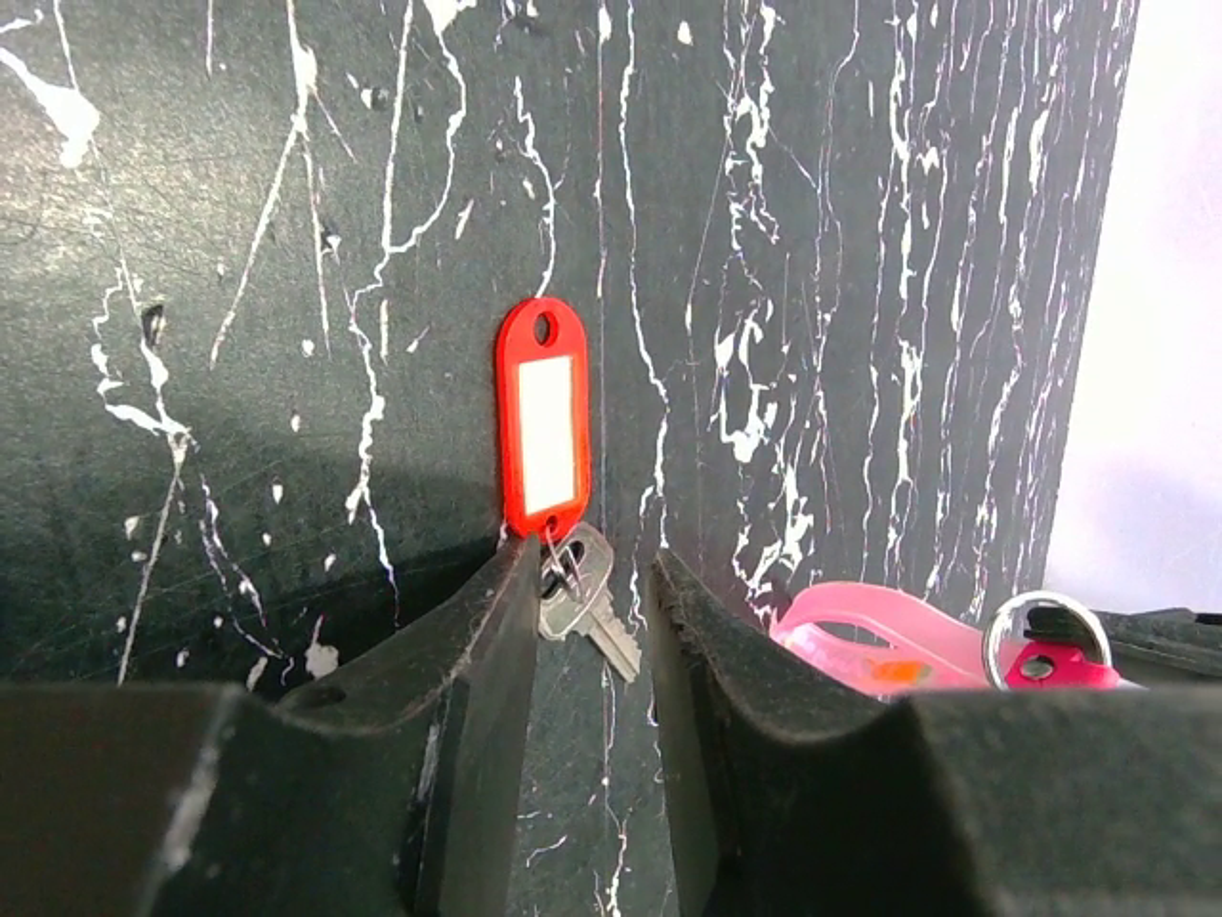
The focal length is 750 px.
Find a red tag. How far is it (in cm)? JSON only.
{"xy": [541, 344], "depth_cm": 14.5}
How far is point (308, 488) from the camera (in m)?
0.11
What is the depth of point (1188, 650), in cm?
17.3
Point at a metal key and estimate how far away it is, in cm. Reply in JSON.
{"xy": [575, 606], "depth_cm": 16.6}
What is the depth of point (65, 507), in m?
0.09
